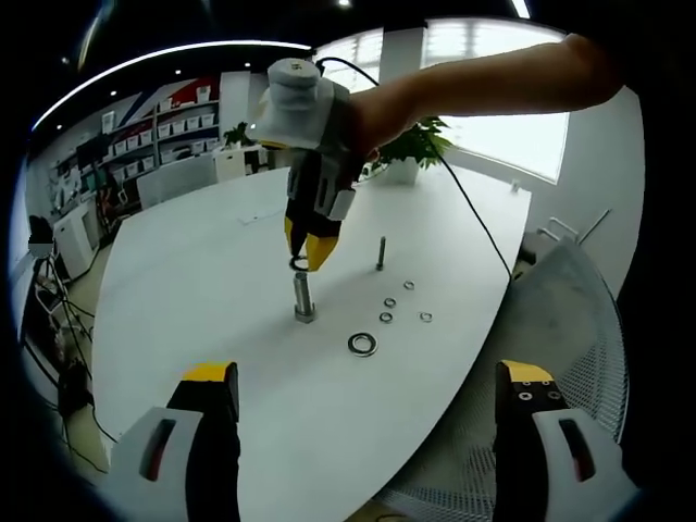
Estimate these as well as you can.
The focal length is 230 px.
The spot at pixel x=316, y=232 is 0.135 m above the table.
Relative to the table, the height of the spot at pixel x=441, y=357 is 0.000 m.
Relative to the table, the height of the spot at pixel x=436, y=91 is 0.280 m.
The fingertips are 0.119 m off the table.
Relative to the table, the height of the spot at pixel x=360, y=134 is 0.226 m.
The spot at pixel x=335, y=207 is 0.161 m above the table.
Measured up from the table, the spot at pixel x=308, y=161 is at 0.195 m.
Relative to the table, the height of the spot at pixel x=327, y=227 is 0.141 m.
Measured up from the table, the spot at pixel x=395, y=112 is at 0.249 m.
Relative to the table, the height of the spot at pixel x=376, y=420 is 0.000 m.
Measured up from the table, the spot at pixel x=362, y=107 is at 0.252 m.
